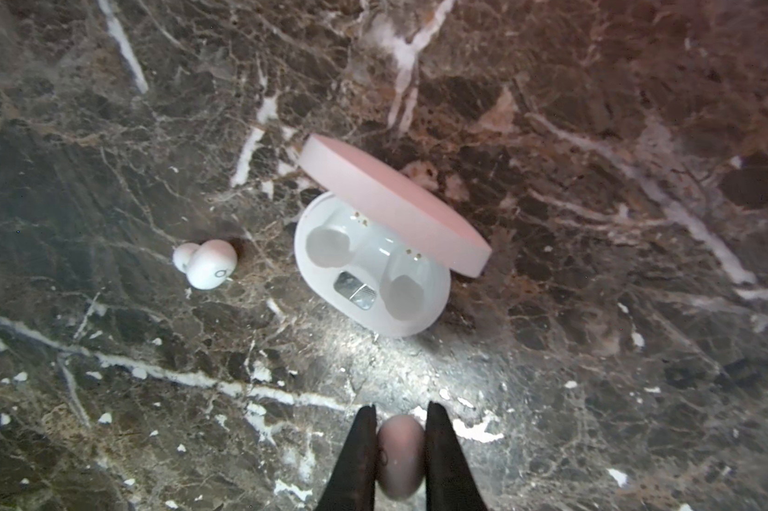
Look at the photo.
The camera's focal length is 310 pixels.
Before the grasp: does the white earbud at <208, 261> fit within a 4 centimetres grip aperture? Return a boolean.
true
The white charging case at <380, 242> — depth in cm?
10.8
I'm curious how long the white earbud at <208, 261> is. In cm, please.
2.6
How far from the white earbud at <208, 261> is the white charging case at <380, 242> in cm?
7.3
